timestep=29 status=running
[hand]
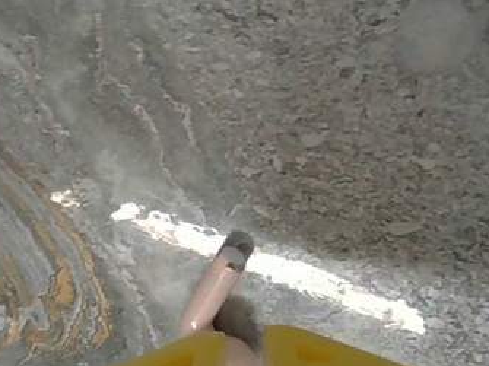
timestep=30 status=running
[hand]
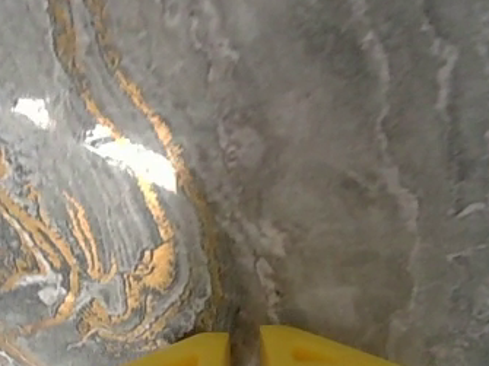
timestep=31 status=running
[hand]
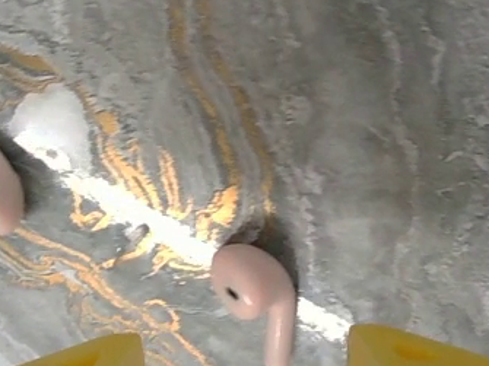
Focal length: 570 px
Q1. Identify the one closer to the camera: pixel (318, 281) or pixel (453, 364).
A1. pixel (453, 364)

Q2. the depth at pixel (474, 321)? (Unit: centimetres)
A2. 12 centimeters

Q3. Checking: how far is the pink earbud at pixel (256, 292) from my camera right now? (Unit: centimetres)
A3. 12 centimeters

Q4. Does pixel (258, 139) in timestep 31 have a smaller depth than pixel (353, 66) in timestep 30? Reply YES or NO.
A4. NO

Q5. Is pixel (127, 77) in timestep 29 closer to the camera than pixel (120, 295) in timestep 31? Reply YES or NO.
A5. YES

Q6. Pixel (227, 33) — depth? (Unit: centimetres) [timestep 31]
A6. 11 centimeters

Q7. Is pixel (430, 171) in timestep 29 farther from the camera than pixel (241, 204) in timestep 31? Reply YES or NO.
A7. NO

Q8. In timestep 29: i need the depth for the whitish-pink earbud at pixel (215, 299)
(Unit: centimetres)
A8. 12 centimeters

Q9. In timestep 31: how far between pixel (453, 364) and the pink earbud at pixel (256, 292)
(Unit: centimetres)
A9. 5 centimeters

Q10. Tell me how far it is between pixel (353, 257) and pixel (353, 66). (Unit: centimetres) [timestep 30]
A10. 3 centimeters

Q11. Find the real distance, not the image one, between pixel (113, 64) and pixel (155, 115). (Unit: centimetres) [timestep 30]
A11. 1 centimeter

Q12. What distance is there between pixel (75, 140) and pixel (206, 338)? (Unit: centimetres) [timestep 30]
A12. 4 centimeters

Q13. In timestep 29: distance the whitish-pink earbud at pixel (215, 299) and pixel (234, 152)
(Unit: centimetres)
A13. 3 centimeters

